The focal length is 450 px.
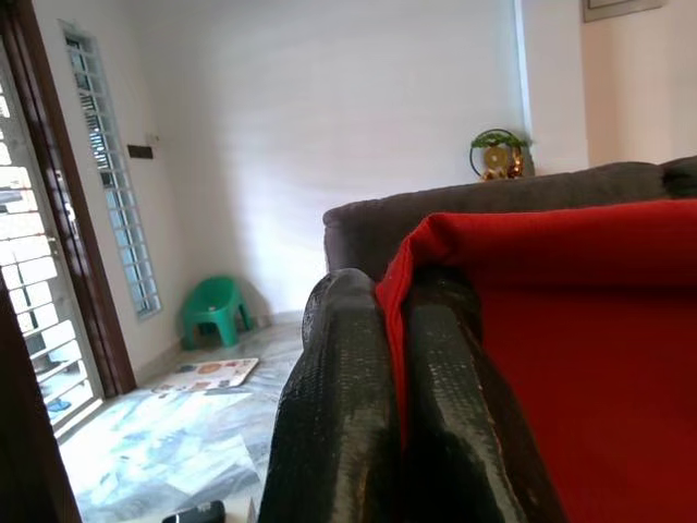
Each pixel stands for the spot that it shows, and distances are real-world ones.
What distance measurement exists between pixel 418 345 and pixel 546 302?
0.148 feet

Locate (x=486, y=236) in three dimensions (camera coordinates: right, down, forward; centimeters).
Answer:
(2.4, -0.4, 7.7)

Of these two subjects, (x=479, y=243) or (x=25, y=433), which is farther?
(x=25, y=433)

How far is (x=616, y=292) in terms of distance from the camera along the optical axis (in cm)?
9.5

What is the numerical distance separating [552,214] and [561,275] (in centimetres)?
1.7

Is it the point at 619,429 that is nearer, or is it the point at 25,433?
the point at 619,429

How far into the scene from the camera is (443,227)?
0.079 m

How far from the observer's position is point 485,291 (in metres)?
0.088

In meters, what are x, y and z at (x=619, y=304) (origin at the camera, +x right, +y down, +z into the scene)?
(0.059, 0.010, 0.096)

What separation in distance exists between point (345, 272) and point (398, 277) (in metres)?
0.011

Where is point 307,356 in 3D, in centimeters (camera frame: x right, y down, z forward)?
(-0.6, 1.4, 6.5)

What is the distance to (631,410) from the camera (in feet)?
0.309

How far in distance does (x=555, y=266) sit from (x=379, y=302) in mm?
38

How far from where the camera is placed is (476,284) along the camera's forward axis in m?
0.086

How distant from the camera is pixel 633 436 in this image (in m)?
0.092

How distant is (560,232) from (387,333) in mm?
37

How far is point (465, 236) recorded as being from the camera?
7.8cm

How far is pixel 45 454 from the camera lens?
86.8 cm

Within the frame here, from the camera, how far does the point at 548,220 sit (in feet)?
0.253

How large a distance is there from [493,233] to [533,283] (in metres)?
0.021
